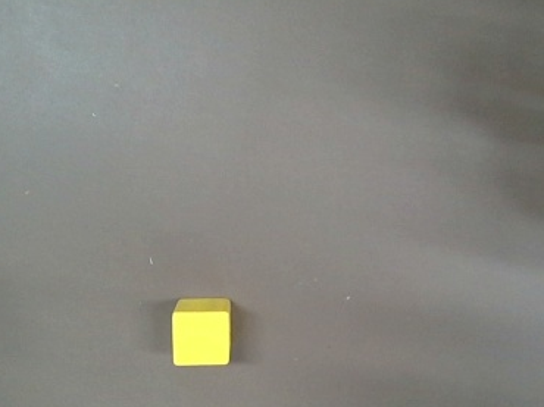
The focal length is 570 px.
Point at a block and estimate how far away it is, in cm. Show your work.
Pixel: (202, 331)
Edge pixels: (202, 299), (202, 366)
Apparent span = 366 − 299 = 67 px
Physical span ≈ 6.1 cm
Distance from the camera = focal length × physical span / apparent span = 570 × 6.1 / 67 = 51.9 cm
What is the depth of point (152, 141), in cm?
52.3
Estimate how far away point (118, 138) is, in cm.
52.2
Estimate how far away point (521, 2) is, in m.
0.51
